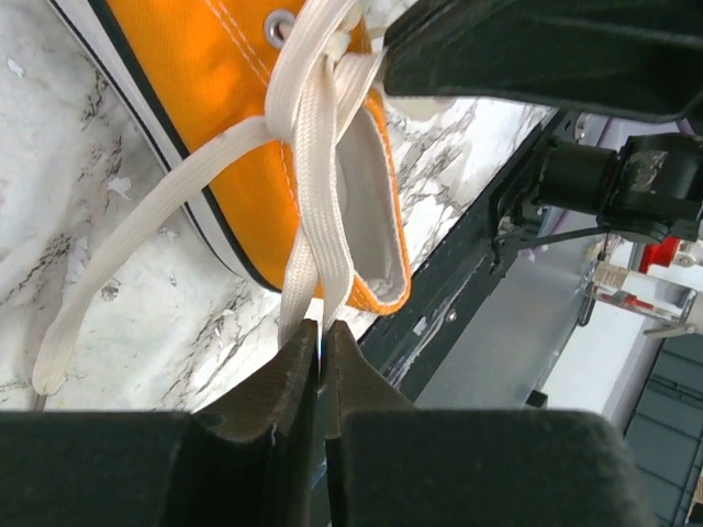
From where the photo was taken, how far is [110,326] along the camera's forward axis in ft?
0.562

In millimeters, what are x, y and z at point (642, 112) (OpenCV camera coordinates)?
(77, -40, 126)

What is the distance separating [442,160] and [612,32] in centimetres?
21.4

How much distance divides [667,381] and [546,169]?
232.7 centimetres

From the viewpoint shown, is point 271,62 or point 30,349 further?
point 30,349

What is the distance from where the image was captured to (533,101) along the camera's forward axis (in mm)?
129

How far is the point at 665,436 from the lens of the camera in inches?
81.67

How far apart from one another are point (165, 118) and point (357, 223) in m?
0.075

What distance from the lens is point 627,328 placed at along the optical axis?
2484 millimetres

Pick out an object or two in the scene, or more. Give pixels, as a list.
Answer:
- white lace (316, 220)

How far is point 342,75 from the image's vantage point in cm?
12.3

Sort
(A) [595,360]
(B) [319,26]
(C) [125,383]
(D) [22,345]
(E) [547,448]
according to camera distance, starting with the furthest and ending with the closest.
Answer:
(A) [595,360] > (C) [125,383] > (D) [22,345] > (B) [319,26] > (E) [547,448]

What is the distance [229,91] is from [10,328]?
0.328 ft

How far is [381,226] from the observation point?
0.581ft

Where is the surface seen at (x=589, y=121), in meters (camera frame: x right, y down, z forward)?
(0.281, -0.168, 0.563)

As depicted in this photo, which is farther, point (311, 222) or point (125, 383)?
point (125, 383)

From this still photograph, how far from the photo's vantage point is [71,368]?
6.48 inches

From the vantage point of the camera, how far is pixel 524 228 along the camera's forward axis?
464 mm
